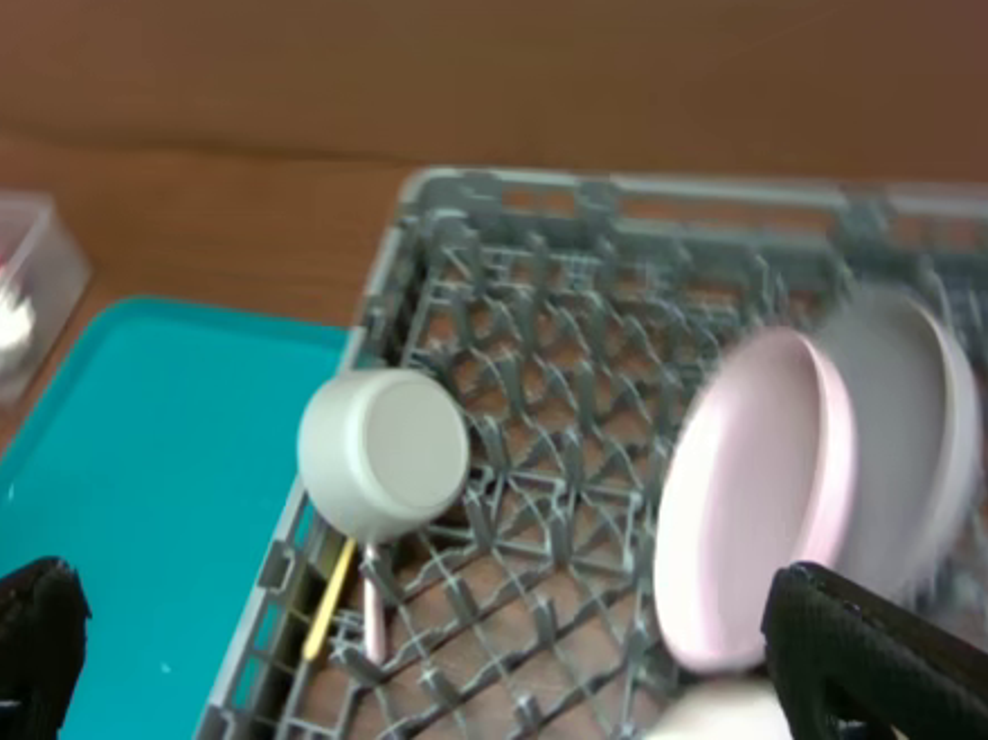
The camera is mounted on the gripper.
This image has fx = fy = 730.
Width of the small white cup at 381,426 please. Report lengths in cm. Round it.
11 cm
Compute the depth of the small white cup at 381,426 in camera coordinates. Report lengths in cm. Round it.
45 cm
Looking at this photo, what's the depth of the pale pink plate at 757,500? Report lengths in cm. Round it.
43 cm
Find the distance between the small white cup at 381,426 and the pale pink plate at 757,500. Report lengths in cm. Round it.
23 cm
